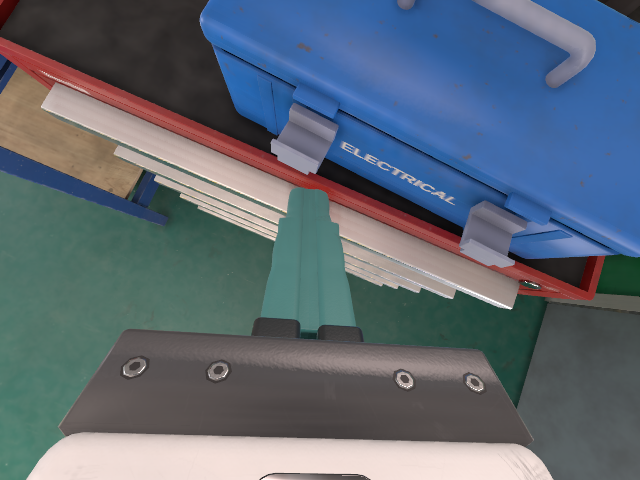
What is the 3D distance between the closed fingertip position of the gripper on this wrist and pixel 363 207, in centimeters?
15.0

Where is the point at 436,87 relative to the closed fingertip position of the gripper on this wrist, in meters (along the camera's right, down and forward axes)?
(0.087, -0.083, 0.029)

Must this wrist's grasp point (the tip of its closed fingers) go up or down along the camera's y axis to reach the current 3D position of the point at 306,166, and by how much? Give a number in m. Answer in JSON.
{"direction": "up", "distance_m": 0.035}

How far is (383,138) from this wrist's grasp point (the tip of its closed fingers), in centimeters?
9.1

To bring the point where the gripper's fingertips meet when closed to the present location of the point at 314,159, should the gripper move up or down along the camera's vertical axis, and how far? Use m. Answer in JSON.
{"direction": "up", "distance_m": 0.039}

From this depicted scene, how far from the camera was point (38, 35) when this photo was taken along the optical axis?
0.289m

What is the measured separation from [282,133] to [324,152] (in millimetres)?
37

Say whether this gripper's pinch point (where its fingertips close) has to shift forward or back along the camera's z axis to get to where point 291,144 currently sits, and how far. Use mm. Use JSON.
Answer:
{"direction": "forward", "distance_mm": 60}

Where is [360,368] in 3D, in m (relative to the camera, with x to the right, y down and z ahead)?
(0.008, 0.027, 0.059)

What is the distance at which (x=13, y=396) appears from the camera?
1.093 meters

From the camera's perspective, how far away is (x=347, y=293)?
92 mm

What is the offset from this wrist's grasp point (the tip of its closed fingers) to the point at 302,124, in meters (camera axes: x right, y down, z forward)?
(-0.007, -0.071, 0.063)

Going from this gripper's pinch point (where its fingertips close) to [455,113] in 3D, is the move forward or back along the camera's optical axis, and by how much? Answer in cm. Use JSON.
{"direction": "forward", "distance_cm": 2.8}

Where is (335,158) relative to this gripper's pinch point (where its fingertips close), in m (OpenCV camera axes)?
(0.023, -0.060, 0.119)

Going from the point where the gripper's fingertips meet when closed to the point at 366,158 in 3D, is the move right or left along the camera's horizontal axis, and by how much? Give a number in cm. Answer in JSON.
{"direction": "right", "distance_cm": 4.9}

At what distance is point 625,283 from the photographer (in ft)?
3.511

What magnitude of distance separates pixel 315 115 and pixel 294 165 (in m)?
0.041

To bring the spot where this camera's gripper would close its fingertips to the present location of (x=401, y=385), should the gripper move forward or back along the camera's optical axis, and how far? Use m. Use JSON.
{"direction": "back", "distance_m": 0.110}

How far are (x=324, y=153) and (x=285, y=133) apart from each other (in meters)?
0.035

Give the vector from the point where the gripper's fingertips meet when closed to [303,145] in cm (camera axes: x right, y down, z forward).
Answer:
(-0.6, -5.4, 6.2)
